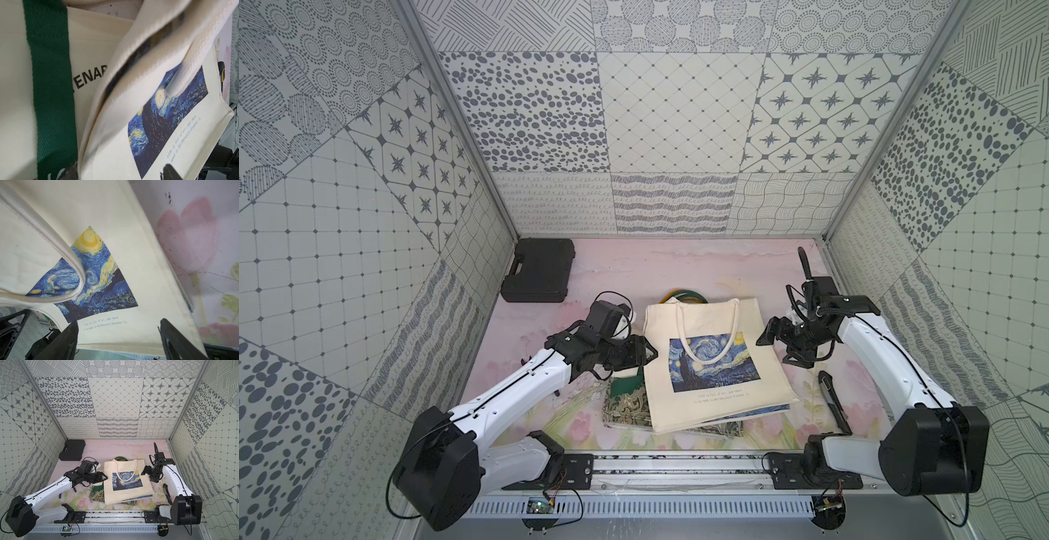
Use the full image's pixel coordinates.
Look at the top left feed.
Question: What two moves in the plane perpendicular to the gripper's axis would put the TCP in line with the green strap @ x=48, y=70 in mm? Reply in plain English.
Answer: To line the gripper up with the green strap @ x=48, y=70, it should move 63 mm to the left and 36 mm up.

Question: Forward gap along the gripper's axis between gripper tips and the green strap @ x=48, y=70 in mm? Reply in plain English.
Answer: The green strap @ x=48, y=70 lies ahead of the gripper tips, along the gripper axis, by 67 mm.

